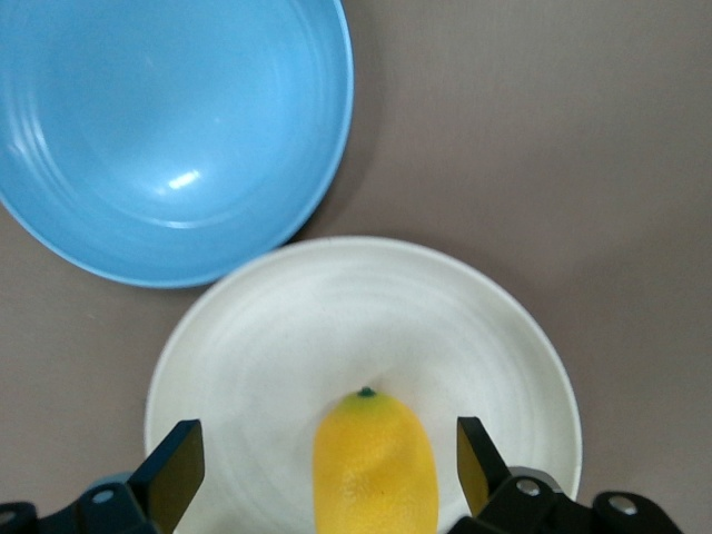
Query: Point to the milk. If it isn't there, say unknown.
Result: unknown
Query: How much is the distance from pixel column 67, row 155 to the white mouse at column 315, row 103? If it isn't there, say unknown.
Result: unknown
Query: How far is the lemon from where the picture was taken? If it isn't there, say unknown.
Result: 17.2 centimeters
